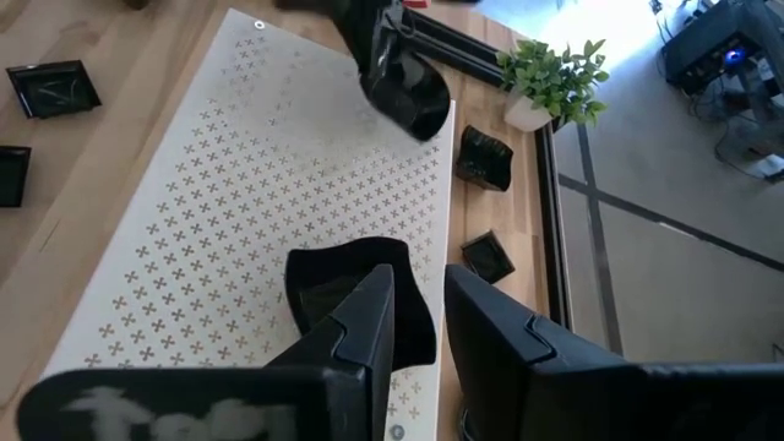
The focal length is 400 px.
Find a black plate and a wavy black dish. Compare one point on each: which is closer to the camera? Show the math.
Black plate: pixel (53, 86), depth: about 39.6 cm
Wavy black dish: pixel (327, 270), depth: about 25.4 cm
Depths: 25.4 < 39.6
Closer: wavy black dish
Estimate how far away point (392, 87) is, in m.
0.332
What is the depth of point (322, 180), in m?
0.315
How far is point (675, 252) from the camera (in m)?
2.185
